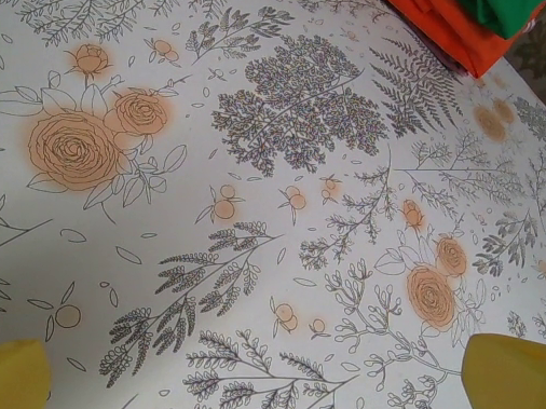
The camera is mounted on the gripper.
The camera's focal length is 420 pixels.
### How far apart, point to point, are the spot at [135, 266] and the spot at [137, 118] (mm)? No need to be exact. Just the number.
80

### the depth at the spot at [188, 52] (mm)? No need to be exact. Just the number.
252

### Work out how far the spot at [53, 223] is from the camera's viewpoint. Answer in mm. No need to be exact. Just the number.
172

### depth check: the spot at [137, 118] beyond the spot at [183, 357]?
Yep.

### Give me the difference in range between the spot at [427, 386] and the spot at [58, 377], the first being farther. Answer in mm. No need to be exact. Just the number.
83

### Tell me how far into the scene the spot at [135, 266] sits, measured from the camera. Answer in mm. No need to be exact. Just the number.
181

